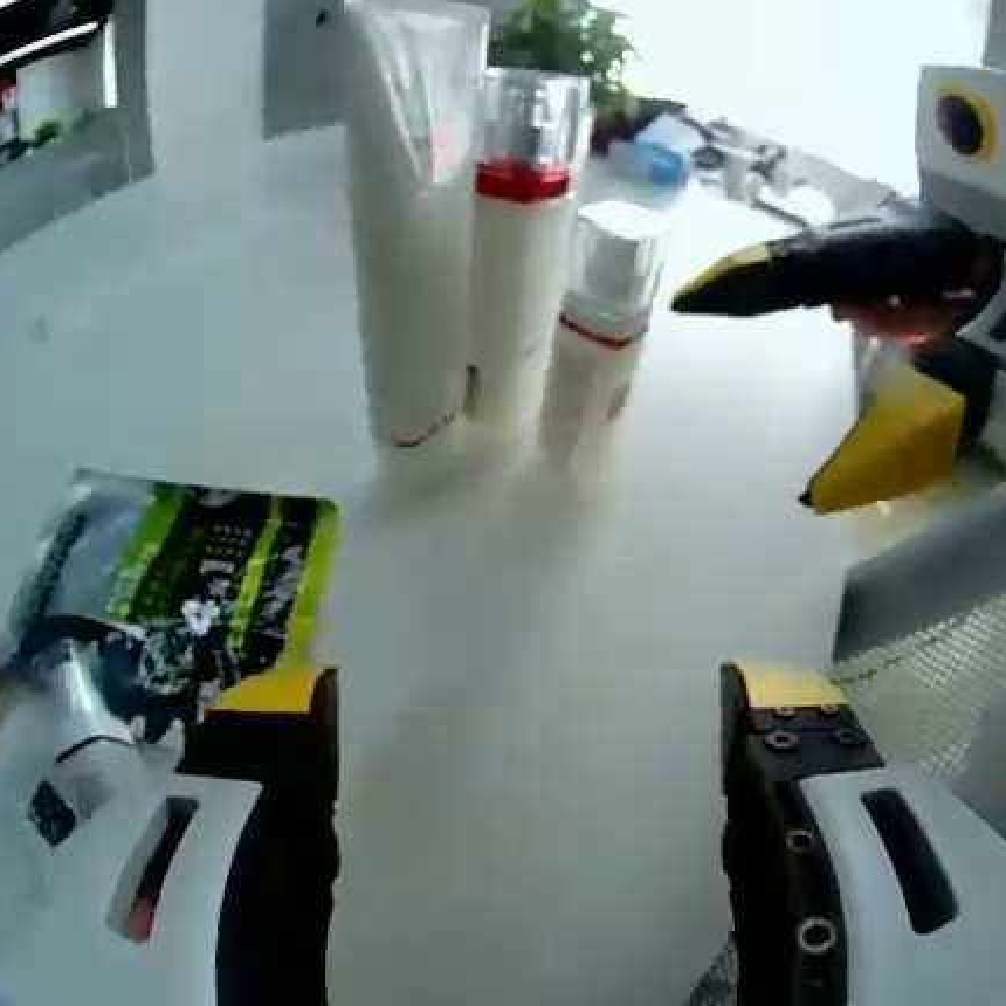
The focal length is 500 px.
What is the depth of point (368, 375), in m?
0.170
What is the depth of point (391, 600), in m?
0.175
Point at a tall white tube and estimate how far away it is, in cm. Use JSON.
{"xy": [415, 52], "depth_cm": 9.5}
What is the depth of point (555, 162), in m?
0.158
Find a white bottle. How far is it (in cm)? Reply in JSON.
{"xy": [618, 263], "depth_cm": 14.8}
